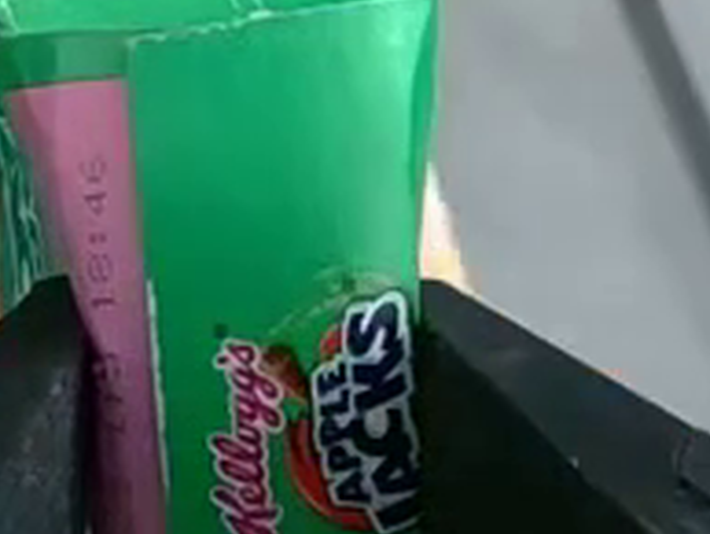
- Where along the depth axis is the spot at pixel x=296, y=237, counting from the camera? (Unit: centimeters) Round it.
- I'd estimate 9 cm.
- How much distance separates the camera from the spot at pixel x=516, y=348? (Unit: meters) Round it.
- Approximately 0.09 m.
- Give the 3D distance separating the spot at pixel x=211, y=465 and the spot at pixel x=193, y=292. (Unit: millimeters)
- Best guess: 13 mm.
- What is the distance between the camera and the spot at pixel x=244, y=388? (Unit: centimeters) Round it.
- Estimated at 9 cm.
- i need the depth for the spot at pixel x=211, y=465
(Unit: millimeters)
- Close to 92 mm.
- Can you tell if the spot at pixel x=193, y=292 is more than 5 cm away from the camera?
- Yes
